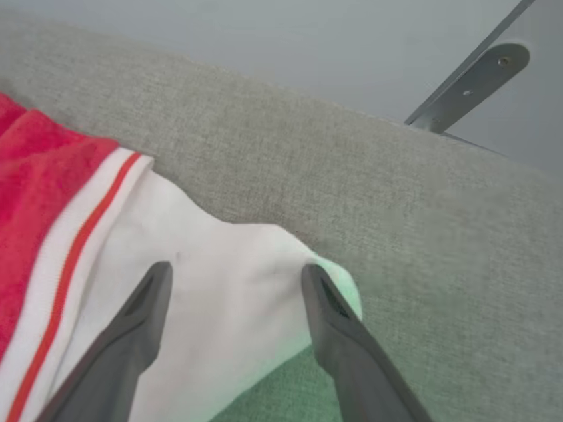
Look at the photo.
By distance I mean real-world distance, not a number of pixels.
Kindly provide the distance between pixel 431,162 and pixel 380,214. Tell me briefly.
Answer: From pixel 431,162 to pixel 380,214 it is 4.3 cm.
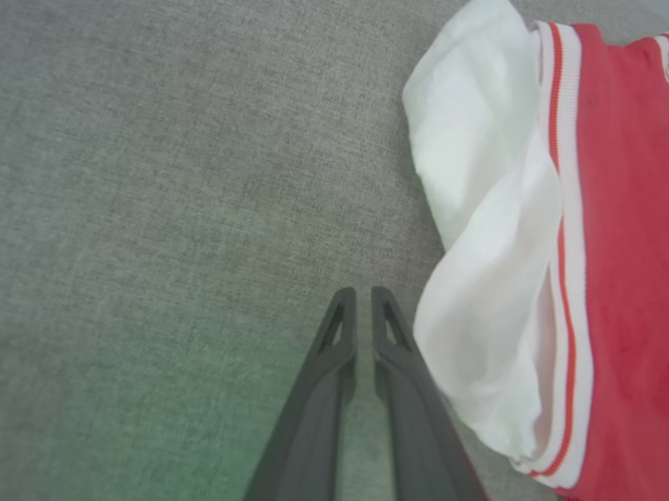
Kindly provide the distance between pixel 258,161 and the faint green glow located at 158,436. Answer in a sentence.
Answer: From pixel 258,161 to the faint green glow located at 158,436 it is 10.9 cm.
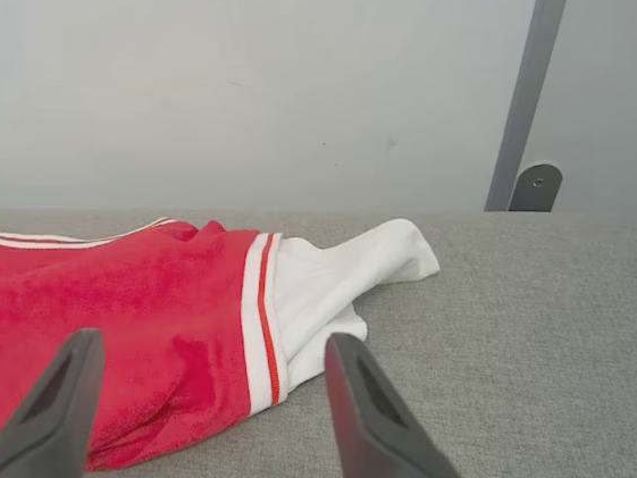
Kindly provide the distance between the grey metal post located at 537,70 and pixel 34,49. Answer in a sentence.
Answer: From the grey metal post located at 537,70 to pixel 34,49 it is 45.9 cm.
